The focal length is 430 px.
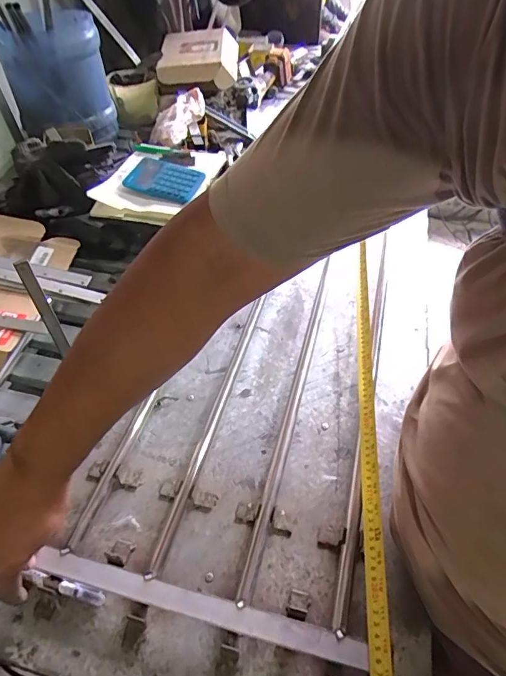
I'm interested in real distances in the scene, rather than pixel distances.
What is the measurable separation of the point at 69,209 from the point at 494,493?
88.7cm

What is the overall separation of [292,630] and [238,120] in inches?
52.12

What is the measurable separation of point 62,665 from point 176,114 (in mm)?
1094

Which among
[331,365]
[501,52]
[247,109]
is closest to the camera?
[501,52]

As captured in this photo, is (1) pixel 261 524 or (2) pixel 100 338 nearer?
(2) pixel 100 338

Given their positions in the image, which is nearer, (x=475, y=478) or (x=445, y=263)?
(x=475, y=478)

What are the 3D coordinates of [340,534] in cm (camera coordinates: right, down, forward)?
(10.2, 22.9, 49.2)

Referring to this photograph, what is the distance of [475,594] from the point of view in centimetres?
32.1

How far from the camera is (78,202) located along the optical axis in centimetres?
88.9

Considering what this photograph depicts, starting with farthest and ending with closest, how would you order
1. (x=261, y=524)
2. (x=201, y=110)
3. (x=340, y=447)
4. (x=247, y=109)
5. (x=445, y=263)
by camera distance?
(x=247, y=109), (x=201, y=110), (x=445, y=263), (x=340, y=447), (x=261, y=524)

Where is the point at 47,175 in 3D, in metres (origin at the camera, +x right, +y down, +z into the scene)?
(-0.397, -0.312, 0.845)

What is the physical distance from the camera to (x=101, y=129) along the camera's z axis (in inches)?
46.24

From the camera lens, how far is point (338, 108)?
275 mm

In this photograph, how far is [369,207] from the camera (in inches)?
12.07

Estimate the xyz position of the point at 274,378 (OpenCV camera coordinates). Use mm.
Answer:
(34, 63, 655)

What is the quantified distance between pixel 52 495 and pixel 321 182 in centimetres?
35.2

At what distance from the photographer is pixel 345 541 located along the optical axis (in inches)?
18.62

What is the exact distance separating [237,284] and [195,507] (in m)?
0.302

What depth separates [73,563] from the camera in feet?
1.473

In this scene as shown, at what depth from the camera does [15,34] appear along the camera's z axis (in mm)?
973

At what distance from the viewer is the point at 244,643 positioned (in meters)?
0.418

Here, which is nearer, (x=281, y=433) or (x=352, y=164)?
(x=352, y=164)

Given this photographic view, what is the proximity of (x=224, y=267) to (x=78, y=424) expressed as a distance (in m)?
0.185
